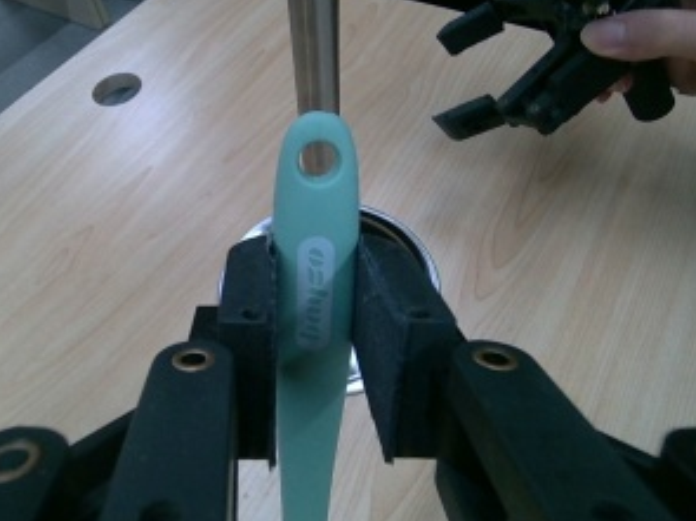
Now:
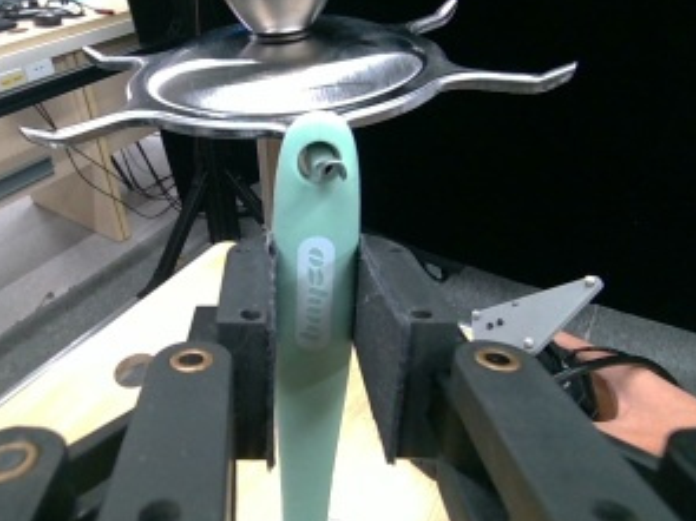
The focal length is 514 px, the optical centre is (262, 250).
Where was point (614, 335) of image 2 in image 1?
hidden
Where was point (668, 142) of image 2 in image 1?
out of view
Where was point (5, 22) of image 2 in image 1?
out of view
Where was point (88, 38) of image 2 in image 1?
out of view
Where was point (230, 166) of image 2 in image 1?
out of view
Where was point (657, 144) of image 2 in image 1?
out of view
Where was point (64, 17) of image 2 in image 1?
out of view
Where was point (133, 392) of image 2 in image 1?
[115, 110]
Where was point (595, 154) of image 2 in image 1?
out of view
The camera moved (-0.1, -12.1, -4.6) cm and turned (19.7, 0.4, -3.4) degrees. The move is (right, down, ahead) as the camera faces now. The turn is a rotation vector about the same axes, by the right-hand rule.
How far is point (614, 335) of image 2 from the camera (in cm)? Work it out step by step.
In image 1: hidden, so can't triangulate
Estimated depth ≈ 125.3 cm
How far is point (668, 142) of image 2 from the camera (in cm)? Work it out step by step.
In image 1: out of view, so can't triangulate
Estimated depth ≈ 103.2 cm
